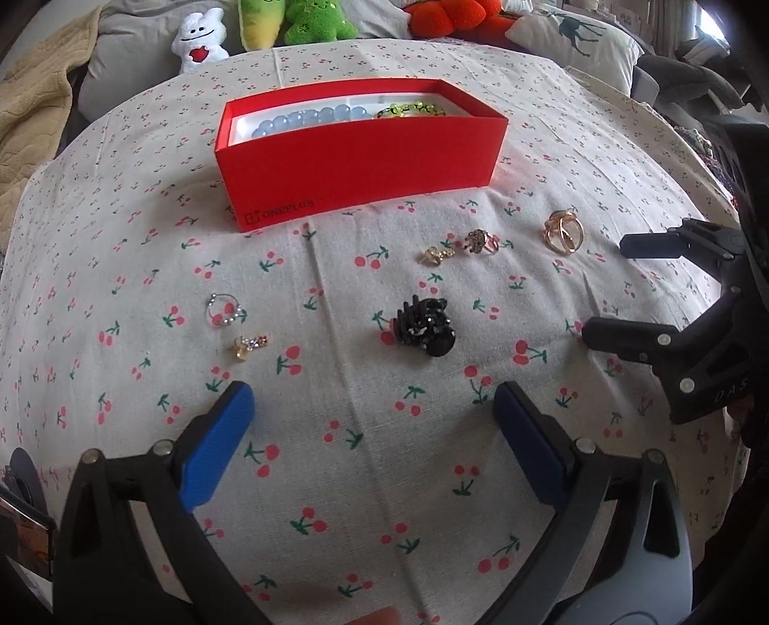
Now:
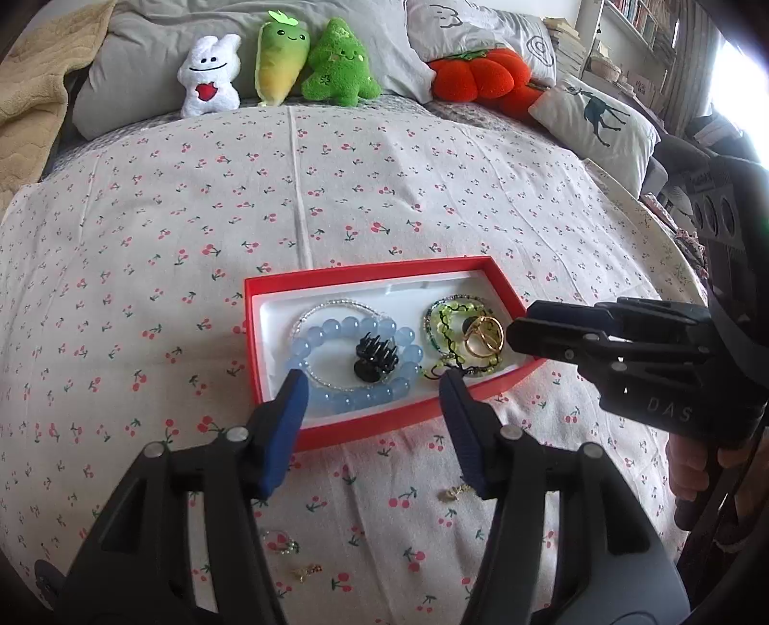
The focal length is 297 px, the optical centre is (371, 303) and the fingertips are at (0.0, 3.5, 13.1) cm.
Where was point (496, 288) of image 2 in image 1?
[455, 102]
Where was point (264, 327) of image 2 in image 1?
[240, 132]
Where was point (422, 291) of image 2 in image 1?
[382, 104]
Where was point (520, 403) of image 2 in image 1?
[503, 191]
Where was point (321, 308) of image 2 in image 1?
[290, 115]
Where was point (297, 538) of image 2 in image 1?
[245, 305]
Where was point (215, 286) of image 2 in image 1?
[209, 148]
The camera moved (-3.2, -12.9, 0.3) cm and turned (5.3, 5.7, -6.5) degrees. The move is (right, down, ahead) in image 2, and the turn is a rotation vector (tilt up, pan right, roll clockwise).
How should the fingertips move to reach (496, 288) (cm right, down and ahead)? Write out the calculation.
Match in image 1: (455, 102)
Lens distortion: too large to triangulate
Estimated depth ≈ 21.1 cm
Right of the camera ≈ 9.5 cm
Down from the camera ≈ -1.2 cm
From the fingertips = (right, down, depth) − fingertips = (9.5, -1.2, 21.1) − (0.0, 3.5, 13.1) = (9.5, -4.7, 8.0) cm
Would the fingertips close on that exact spot? no
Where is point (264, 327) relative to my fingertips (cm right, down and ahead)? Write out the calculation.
Match in image 1: (240, 132)
Lens distortion: too large to triangulate
Estimated depth ≈ 16.1 cm
Right of the camera ≈ -6.1 cm
Down from the camera ≈ 1.4 cm
From the fingertips = (right, down, depth) − fingertips = (-6.1, 1.4, 16.1) − (0.0, 3.5, 13.1) = (-6.1, -2.1, 3.0) cm
Would the fingertips close on that exact spot? no
